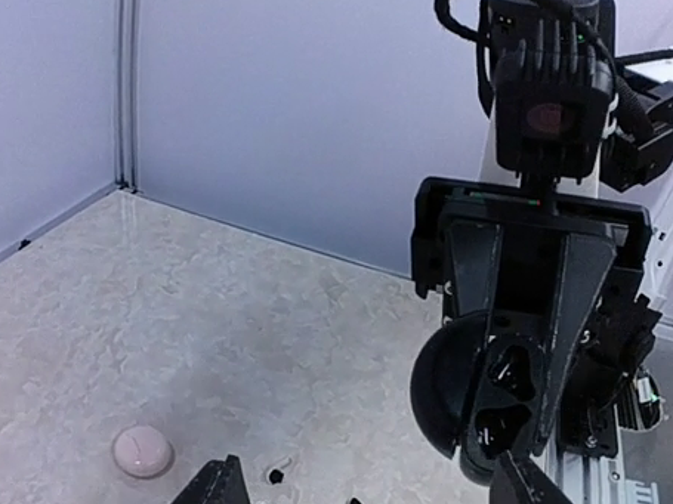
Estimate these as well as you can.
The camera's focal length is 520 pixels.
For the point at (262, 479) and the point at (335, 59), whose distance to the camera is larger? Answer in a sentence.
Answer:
Comparing the point at (335, 59) and the point at (262, 479), the more distant object is the point at (335, 59).
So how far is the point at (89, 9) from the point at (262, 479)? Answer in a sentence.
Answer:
Measured point to point, the point at (89, 9) and the point at (262, 479) are 685 mm apart.
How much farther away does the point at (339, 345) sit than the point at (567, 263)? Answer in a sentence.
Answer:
The distance from the camera to the point at (339, 345) exceeds that to the point at (567, 263) by 414 mm.
